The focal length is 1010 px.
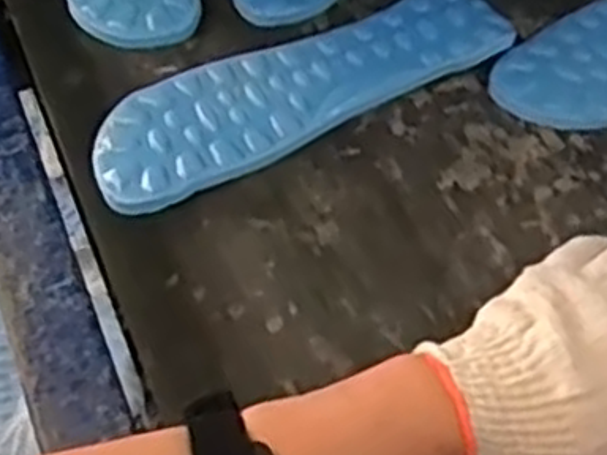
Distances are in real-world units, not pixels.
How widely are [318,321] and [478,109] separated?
6.56 inches

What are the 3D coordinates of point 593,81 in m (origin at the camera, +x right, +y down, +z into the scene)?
(0.166, -0.084, 0.575)

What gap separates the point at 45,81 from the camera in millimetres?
606

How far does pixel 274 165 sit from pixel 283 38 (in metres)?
0.102

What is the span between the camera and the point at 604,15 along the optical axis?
604 millimetres

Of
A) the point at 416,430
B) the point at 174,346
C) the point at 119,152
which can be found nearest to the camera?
the point at 416,430

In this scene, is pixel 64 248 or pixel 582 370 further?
pixel 64 248

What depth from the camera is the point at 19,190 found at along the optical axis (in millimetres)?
537

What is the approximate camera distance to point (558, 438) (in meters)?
0.400

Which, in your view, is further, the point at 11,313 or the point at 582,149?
the point at 582,149

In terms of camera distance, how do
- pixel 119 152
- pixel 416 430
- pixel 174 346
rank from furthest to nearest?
pixel 119 152 > pixel 174 346 > pixel 416 430

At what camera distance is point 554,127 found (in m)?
0.562

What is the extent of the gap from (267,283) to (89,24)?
224 mm

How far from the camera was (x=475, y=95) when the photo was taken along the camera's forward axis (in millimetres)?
583

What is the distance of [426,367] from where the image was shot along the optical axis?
0.410m

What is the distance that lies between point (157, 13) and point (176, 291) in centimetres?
20.4

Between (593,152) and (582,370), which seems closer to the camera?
(582,370)

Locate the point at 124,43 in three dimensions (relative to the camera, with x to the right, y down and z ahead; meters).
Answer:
(-0.111, -0.114, 0.620)

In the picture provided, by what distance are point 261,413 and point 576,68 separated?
29.6 cm

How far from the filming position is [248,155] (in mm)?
549

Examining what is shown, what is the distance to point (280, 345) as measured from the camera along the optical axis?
48.3cm

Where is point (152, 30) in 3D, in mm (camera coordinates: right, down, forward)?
(-93, -122, 620)

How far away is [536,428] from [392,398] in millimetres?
57
